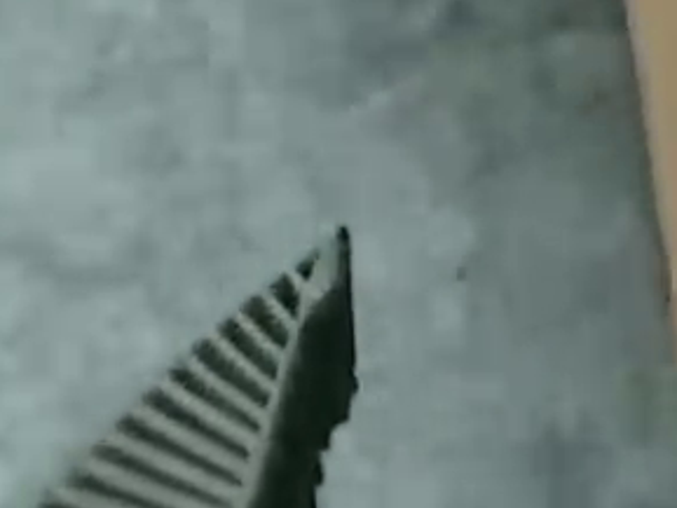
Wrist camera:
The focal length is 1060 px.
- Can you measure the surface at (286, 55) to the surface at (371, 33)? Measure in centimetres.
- 1.3 centimetres
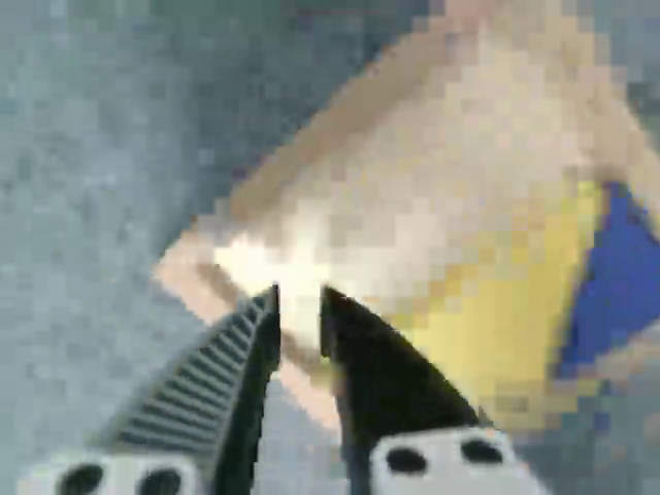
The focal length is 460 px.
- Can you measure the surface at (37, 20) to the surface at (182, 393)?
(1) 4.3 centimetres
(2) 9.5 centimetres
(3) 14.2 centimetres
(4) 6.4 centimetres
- 2
